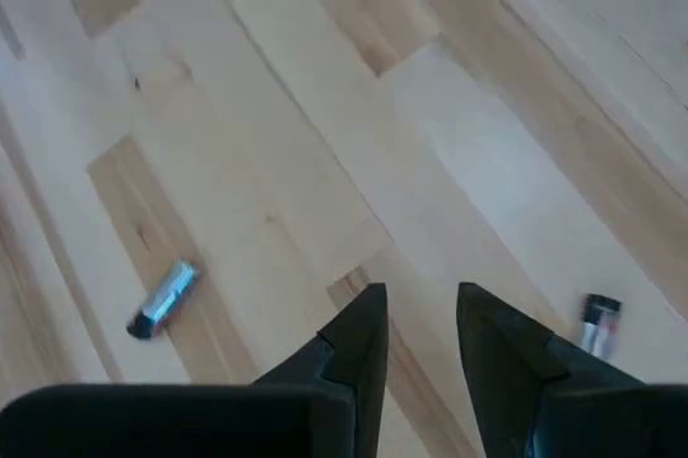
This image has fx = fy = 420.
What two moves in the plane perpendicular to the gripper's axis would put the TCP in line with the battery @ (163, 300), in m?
left 0.13, down 0.06

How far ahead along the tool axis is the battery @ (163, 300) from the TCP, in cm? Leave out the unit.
11

